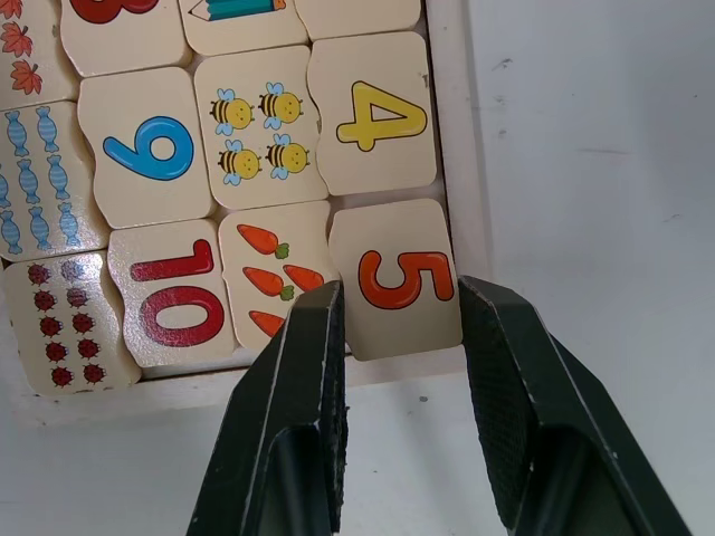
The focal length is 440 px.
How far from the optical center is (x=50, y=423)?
0.395 ft

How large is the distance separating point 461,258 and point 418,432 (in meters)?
0.05

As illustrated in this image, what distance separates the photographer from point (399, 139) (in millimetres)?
102

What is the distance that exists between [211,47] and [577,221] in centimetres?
9.8

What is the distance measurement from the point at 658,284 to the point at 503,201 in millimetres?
47

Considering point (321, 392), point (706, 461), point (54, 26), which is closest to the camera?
point (321, 392)

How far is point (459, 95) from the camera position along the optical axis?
10.2 centimetres

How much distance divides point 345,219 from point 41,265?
0.255 feet

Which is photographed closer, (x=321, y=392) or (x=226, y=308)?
(x=321, y=392)

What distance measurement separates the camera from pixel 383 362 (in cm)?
11.4

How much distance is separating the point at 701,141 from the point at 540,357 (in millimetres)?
82

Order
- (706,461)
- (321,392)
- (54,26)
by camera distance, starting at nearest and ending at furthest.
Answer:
(321,392), (54,26), (706,461)

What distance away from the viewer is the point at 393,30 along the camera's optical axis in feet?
0.32

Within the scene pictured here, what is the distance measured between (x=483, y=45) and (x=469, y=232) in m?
0.04

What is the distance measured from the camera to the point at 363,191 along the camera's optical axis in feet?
0.34

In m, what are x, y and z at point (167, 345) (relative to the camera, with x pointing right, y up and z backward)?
(-0.048, -0.021, -0.112)

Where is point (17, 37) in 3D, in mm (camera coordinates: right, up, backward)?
(-78, 52, -99)

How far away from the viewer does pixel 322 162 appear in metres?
0.10

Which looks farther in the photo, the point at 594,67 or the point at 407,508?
the point at 407,508

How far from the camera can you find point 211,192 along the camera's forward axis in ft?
0.34

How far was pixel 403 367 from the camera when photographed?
11.4cm

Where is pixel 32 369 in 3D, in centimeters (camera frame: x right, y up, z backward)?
(-8.6, -2.8, -11.5)
